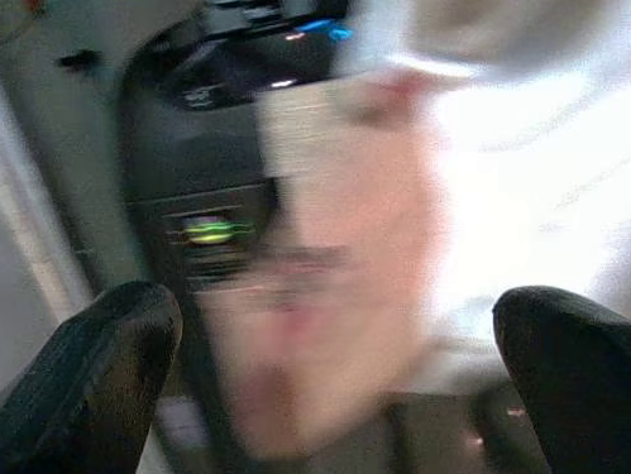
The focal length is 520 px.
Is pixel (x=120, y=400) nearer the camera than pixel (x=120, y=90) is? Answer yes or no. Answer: Yes.
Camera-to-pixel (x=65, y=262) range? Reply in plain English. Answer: Approximately 319 mm.
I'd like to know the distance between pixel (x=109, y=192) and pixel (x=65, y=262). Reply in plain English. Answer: 53 mm or so.
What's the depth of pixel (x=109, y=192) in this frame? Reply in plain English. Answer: 318 mm.
